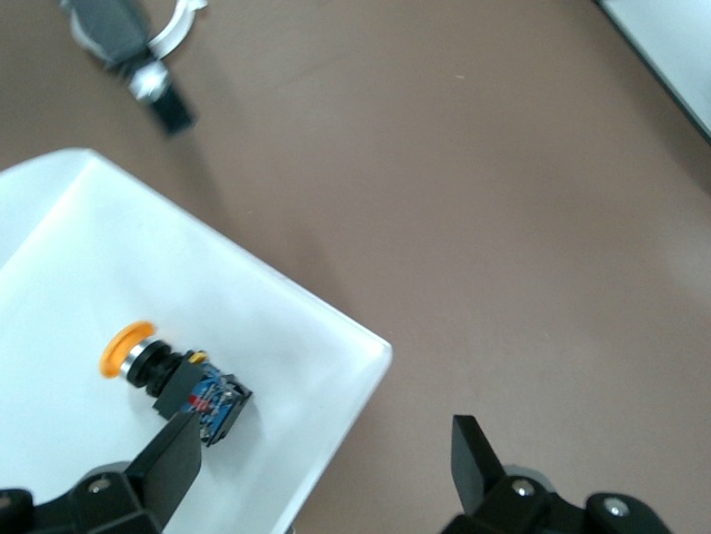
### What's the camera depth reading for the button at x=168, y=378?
roughly 24.6 centimeters

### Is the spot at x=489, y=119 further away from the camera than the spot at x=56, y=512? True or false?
true

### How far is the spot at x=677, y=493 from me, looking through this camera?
roughly 41.1 centimeters

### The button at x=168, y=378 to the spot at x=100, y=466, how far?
roughly 7.4 centimeters

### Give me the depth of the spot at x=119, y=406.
roughly 26.8 centimeters

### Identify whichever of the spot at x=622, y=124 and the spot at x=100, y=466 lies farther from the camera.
the spot at x=622, y=124

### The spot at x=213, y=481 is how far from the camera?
roughly 25.6 centimeters

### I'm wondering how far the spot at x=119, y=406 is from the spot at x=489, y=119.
roughly 46.8 centimeters

